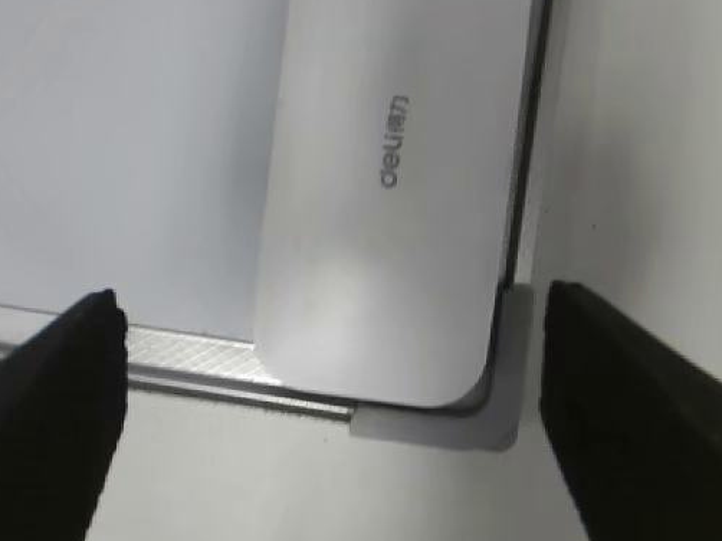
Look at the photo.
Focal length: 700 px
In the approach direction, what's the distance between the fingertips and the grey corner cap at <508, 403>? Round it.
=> ~0.06 m.
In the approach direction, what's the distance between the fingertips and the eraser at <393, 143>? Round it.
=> ~0.08 m.
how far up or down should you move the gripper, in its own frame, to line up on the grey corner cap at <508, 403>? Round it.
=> Down by 0.07 m.
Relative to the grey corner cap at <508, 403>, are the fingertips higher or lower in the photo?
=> Higher.
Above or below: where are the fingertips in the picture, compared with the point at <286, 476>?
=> Above.
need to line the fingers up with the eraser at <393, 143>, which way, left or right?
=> Right.
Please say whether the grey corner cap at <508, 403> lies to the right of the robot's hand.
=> Yes.
